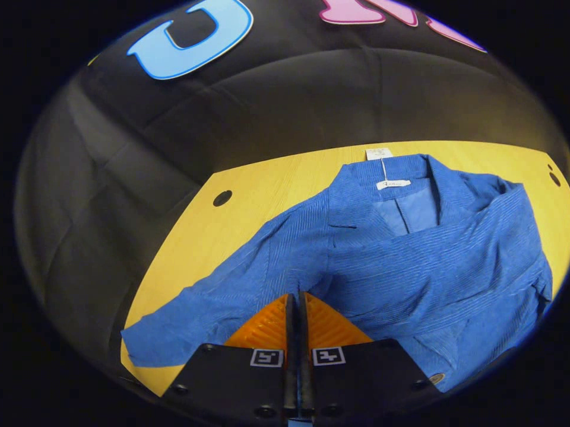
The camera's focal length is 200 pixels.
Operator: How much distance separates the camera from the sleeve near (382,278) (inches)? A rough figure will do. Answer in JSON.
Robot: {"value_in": 7}
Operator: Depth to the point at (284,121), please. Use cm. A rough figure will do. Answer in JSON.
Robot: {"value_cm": 39}
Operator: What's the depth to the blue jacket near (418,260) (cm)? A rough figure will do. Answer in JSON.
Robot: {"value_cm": 16}
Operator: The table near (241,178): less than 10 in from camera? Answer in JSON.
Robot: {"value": false}
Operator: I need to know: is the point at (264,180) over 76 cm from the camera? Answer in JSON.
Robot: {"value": false}
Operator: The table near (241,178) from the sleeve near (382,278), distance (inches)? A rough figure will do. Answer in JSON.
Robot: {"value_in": 17}
